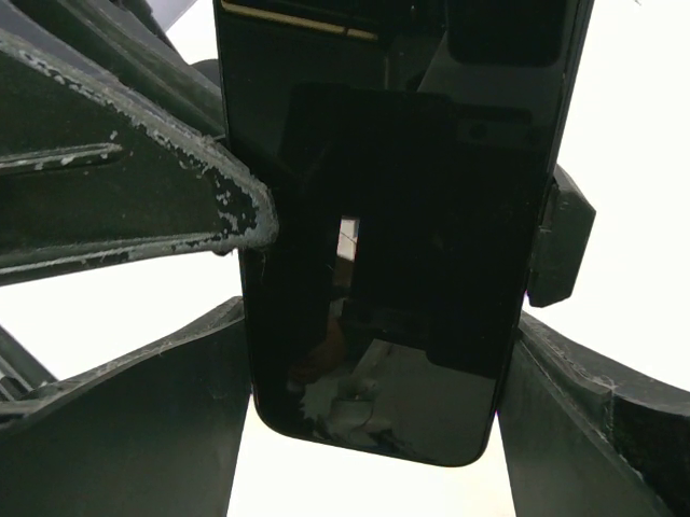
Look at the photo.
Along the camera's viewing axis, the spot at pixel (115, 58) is 124 millimetres out.
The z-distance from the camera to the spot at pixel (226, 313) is 133 millimetres.
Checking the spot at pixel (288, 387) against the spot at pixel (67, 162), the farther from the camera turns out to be the spot at pixel (288, 387).
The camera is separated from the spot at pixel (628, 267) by 355 millimetres.
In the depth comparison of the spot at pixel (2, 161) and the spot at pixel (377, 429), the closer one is the spot at pixel (2, 161).
